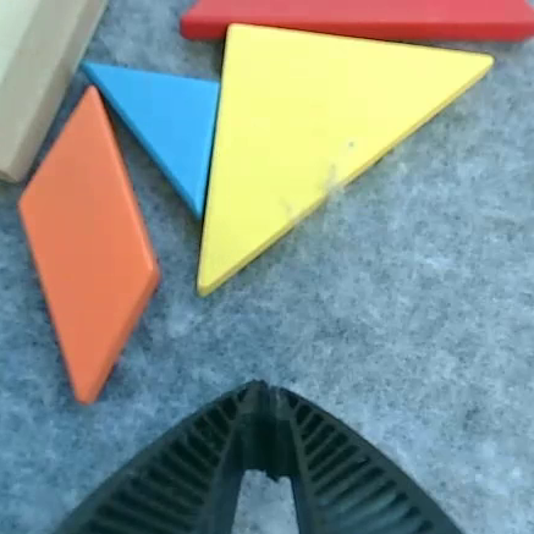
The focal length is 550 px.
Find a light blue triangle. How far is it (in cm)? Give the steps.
Location: (169, 110)
Opposite edges: (141, 141), (216, 83)
Apparent size = √((216 − 141)² + (141 − 83)²) = 95 px
Physical size ≈ 2.3 cm
Distance = focal length × physical size / apparent size = 550 × 2.3 / 95 = 13.3 cm
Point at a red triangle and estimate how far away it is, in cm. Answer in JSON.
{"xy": [400, 21], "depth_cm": 14.2}
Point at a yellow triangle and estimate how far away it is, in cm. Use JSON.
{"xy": [315, 104], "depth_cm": 13.6}
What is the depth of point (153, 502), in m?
0.09
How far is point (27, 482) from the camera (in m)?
0.12
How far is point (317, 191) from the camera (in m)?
0.13
